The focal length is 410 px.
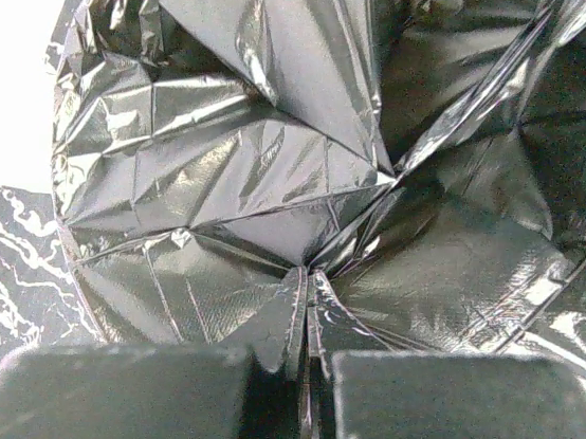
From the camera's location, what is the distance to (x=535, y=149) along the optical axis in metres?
0.14

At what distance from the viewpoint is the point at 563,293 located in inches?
4.99

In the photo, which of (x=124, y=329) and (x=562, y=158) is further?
(x=124, y=329)

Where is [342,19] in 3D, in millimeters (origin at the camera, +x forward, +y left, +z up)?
(131, -16, 64)

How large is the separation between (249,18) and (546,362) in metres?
0.16

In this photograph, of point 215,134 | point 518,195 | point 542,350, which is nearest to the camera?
point 542,350

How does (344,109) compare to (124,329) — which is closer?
(344,109)

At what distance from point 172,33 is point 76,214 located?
3.50 inches

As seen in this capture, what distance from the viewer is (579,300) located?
0.12m

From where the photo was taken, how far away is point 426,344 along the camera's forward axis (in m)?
0.14

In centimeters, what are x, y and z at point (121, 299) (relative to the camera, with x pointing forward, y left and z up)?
(16.5, 6.8, -3.2)

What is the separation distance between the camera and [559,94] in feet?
0.44

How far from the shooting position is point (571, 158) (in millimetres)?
135

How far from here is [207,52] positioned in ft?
0.61

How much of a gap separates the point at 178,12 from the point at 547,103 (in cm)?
14.7

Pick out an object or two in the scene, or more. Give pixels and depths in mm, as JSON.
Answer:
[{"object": "bag", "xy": [236, 177], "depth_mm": 156}]

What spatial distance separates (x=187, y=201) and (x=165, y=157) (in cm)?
2.4

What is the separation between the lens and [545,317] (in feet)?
0.41
